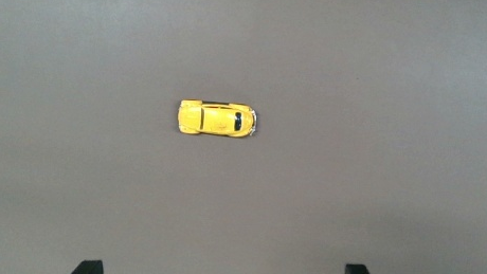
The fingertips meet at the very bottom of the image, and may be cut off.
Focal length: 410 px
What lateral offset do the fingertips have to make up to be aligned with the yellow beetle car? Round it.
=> It's 6 centimeters left.
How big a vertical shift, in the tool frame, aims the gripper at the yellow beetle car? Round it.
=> Estimate: 2 centimeters up.
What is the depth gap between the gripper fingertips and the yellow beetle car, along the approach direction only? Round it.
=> The yellow beetle car: 40 centimeters.
